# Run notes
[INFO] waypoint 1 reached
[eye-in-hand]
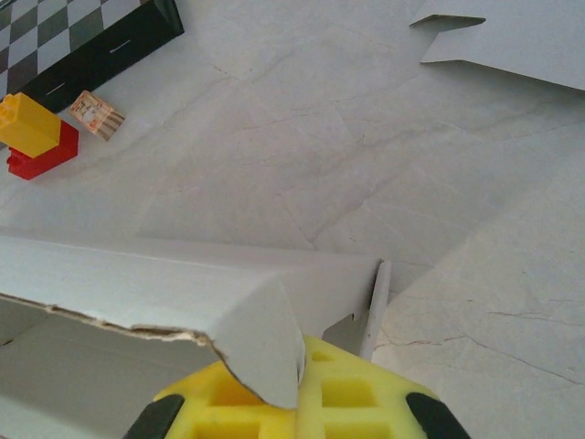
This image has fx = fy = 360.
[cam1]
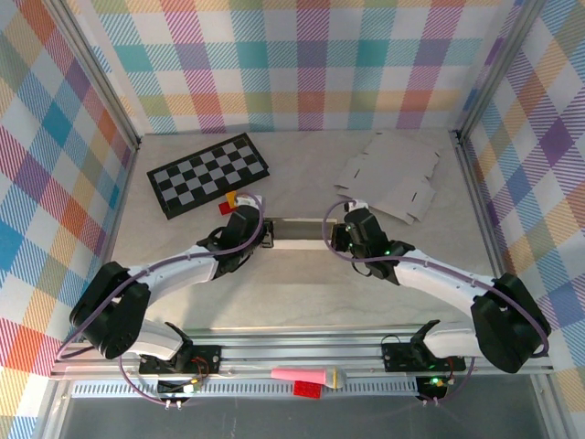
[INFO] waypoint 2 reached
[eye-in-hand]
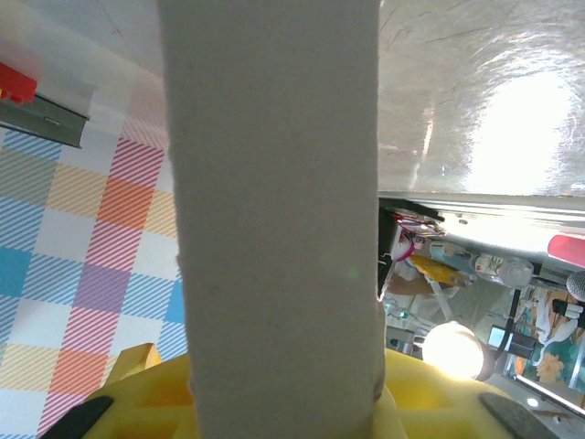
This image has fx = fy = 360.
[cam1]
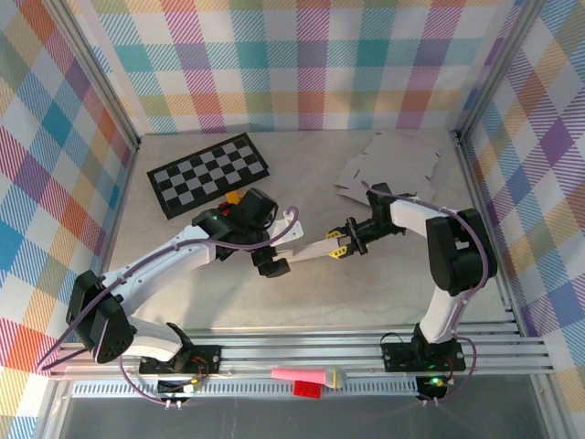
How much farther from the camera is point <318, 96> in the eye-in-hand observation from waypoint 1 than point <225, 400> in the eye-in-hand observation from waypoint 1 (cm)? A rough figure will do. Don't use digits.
nineteen centimetres
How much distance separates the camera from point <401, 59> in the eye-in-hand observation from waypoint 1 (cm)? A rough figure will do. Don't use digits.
twenty-four centimetres
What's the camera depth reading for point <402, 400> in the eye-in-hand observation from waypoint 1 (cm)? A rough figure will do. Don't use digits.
six centimetres
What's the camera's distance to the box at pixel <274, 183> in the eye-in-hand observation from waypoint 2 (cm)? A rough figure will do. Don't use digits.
five centimetres
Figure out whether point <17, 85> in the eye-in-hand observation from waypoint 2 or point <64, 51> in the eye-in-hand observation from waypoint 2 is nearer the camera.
point <64, 51> in the eye-in-hand observation from waypoint 2
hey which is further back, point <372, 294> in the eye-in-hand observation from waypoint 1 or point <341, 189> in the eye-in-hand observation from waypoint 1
point <341, 189> in the eye-in-hand observation from waypoint 1
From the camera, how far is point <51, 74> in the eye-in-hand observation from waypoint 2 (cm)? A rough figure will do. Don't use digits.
twenty-seven centimetres
